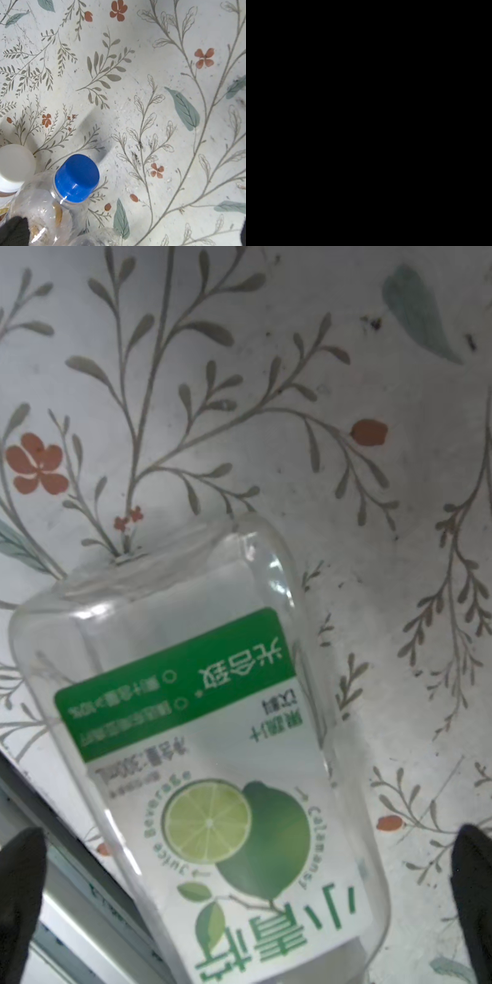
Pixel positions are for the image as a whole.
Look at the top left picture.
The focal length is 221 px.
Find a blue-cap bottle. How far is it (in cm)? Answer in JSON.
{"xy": [75, 177], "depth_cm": 16.1}
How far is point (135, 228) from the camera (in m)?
0.19
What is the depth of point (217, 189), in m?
0.15
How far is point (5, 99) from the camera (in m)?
0.26
